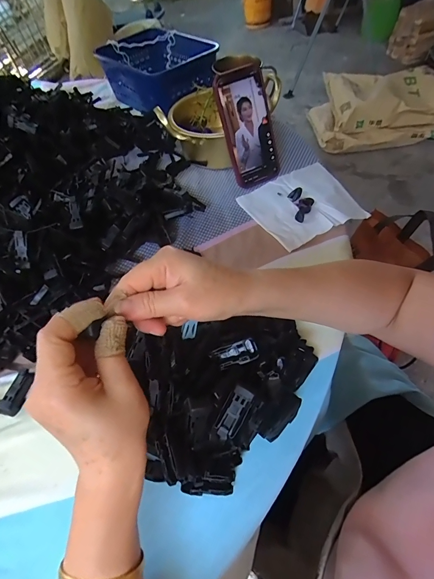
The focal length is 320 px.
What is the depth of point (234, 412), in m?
0.275
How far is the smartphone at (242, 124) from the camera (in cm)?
48.3
